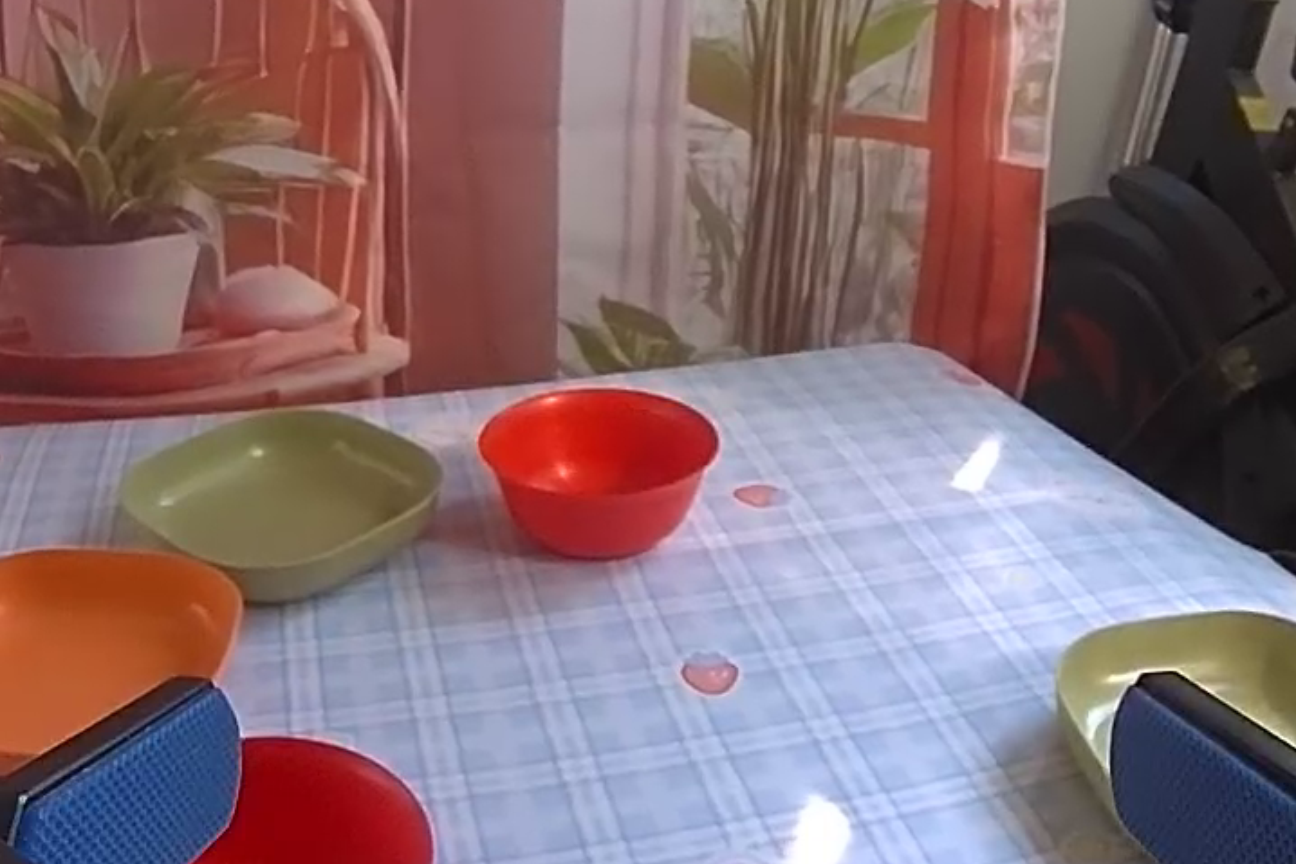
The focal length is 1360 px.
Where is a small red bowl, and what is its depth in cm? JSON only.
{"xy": [571, 441], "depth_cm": 69.9}
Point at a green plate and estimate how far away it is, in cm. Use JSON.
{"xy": [300, 496], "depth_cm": 68.1}
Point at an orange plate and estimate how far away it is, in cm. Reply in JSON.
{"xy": [29, 643], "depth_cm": 54.4}
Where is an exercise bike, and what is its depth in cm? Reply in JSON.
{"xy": [1203, 350], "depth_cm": 101.8}
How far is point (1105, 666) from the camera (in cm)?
54.1
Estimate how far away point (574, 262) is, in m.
0.990
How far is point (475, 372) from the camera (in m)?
1.005
